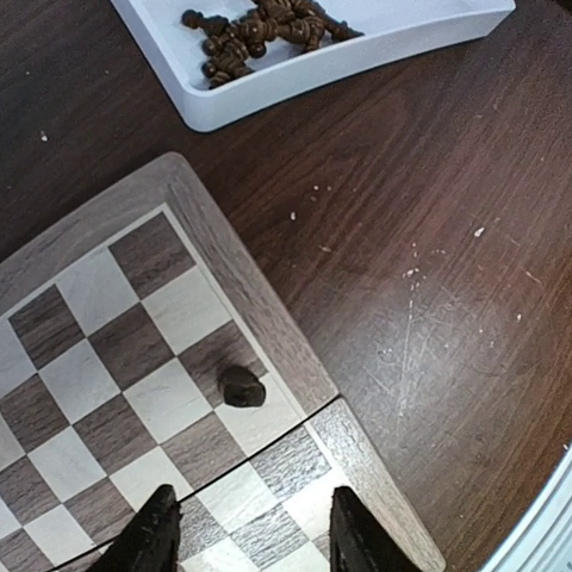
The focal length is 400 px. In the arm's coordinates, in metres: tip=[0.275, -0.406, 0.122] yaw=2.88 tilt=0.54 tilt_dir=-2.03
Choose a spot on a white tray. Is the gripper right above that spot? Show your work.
White tray: pixel (400, 29)
Where the gripper would land: (235, 432)
Offset right in the picture ≈ 0.093 m
Offset up in the picture ≈ 0.218 m
Picture right, in the arm's axes = (cos(yaw), sin(yaw)) = (cos(2.88), sin(2.88)) = (-0.966, 0.259)
Picture up, in the arm's axes = (-sin(yaw), cos(yaw)) = (-0.259, -0.966)
Move = offset right × picture right + offset up × picture up = 0.093 × (-0.966, 0.259) + 0.218 × (-0.259, -0.966) = (-0.146, -0.187) m
Target = tip + move = (0.275, -0.406) + (-0.146, -0.187) = (0.129, -0.593) m
Distance to move = √((-0.146)² + (-0.187)²) = 0.237 m
Lined up (within 0.02 m)? 0.237 ≥ 0.02, so no
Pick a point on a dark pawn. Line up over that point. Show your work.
Dark pawn: pixel (242, 390)
Where the gripper would land: (235, 432)
Offset right in the picture ≈ 0.001 m
Offset up in the picture ≈ 0.025 m
Picture right, in the arm's axes = (cos(yaw), sin(yaw)) = (cos(2.88), sin(2.88)) = (-0.966, 0.259)
Picture up, in the arm's axes = (-sin(yaw), cos(yaw)) = (-0.259, -0.966)
Move = offset right × picture right + offset up × picture up = 0.001 × (-0.966, 0.259) + 0.025 × (-0.259, -0.966) = (-0.007, -0.024) m
Target = tip + move = (0.275, -0.406) + (-0.007, -0.024) = (0.268, -0.430) m
Distance to move = √((-0.007)² + (-0.024)²) = 0.025 m
Lined up before the move (within 0.02 m)? 0.025 ≥ 0.02, so no
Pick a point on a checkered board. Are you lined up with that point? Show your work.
Checkered board: pixel (104, 410)
Where the gripper would land: (235, 432)
Offset right in the picture ≈ -0.061 m
Offset up in the picture ≈ 0.010 m
Picture right, in the arm's axes = (cos(yaw), sin(yaw)) = (cos(2.88), sin(2.88)) = (-0.966, 0.259)
Picture up, in the arm's axes = (-sin(yaw), cos(yaw)) = (-0.259, -0.966)
Move = offset right × picture right + offset up × picture up = -0.061 × (-0.966, 0.259) + 0.010 × (-0.259, -0.966) = (0.056, -0.025) m
Target = tip + move = (0.275, -0.406) + (0.056, -0.025) = (0.331, -0.431) m
Distance to move = √(0.056² + (-0.025)²) = 0.061 m
Lined up (within 0.02 m)? 0.061 ≥ 0.02, so no
